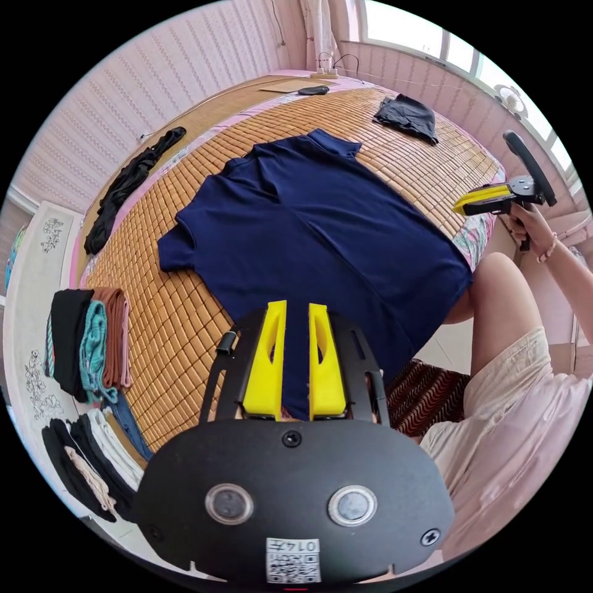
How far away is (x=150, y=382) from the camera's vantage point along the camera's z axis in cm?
38.1

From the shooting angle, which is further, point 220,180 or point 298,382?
point 220,180

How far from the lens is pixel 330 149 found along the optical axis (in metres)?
0.418

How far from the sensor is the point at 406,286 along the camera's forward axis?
34.1cm

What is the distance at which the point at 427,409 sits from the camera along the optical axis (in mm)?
428

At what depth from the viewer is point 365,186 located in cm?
40.3

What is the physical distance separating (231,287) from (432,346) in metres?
1.179

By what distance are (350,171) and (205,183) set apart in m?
0.467

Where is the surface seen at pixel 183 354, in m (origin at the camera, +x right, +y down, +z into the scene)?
(-0.289, 0.129, 0.377)

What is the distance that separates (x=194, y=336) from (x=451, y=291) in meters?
0.653

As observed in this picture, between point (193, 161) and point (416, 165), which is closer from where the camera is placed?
point (416, 165)

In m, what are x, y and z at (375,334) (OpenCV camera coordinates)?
(0.158, 0.063, 0.333)

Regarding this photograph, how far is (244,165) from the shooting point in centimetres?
46.1

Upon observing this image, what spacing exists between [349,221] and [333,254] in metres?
0.108

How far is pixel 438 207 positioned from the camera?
0.367 m

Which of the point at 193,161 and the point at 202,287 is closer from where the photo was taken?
the point at 202,287

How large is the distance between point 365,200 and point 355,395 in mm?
482

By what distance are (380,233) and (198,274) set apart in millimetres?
465

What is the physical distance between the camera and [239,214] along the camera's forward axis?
42.9cm

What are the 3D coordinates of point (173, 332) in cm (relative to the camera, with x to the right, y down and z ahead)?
(-33.4, 7.6, 39.4)

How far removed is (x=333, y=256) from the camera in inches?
14.53
